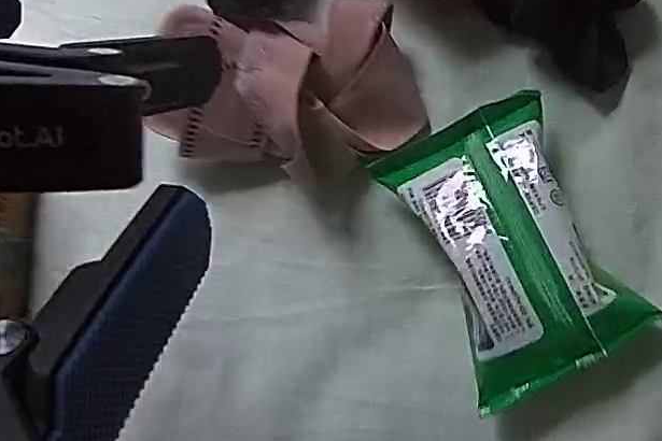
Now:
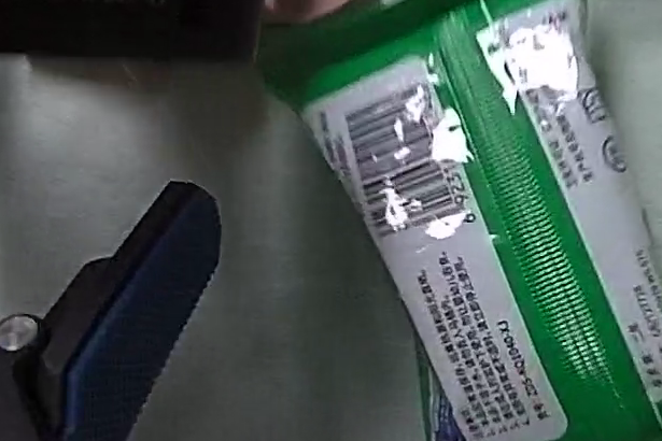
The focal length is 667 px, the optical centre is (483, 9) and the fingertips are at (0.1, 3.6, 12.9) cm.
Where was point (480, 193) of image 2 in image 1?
[493, 219]
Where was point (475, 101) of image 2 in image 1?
[487, 176]
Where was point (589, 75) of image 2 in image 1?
[543, 160]
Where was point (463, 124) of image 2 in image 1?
[483, 188]
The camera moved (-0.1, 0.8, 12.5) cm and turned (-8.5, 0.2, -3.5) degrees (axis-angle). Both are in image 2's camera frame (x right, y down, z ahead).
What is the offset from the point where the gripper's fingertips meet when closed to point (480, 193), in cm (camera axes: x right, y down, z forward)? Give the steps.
Same point in image 1: (493, 219)
Lens distortion: too large to triangulate
Depth ≈ 11.6 cm
Right of the camera = (x − centre x) × depth ÷ focal length = (480 − 483) × 11.6 ÷ 667 = -0.1 cm
Down from the camera = (y − centre y) × depth ÷ focal length = (193 − 9) × 11.6 ÷ 667 = 3.2 cm
Offset = (right, down, depth) − fingertips = (-0.1, 3.2, 11.6) − (0.1, 3.6, 12.9) = (-0.2, -0.4, -1.3) cm
If I closed now, would that point be between the fingertips? yes
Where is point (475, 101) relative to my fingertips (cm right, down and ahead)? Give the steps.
Same point in image 1: (487, 176)
Lens distortion: too large to triangulate
Depth ≈ 12.2 cm
Right of the camera = (x − centre x) × depth ÷ focal length = (475 − 483) × 12.2 ÷ 667 = -0.1 cm
Down from the camera = (y − centre y) × depth ÷ focal length = (101 − 9) × 12.2 ÷ 667 = 1.7 cm
Offset = (right, down, depth) − fingertips = (-0.1, 1.7, 12.2) − (0.1, 3.6, 12.9) = (-0.2, -1.9, -0.7) cm
If I closed now, would that point be between the fingertips? no
